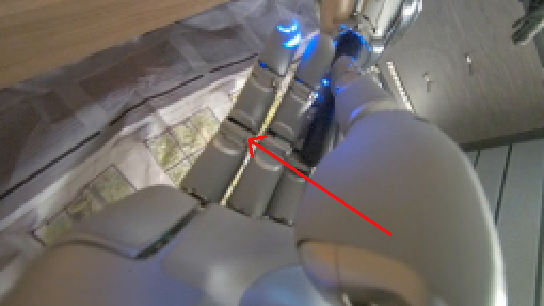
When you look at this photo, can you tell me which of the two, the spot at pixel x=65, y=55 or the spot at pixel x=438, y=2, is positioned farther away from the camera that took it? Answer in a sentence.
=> That's the spot at pixel x=438, y=2.
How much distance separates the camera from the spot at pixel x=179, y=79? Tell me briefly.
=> 58.9 cm or so.
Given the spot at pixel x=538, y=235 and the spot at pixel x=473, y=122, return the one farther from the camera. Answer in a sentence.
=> That would be the spot at pixel x=473, y=122.
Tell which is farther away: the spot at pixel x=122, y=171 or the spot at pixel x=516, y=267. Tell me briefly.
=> Probably the spot at pixel x=516, y=267.
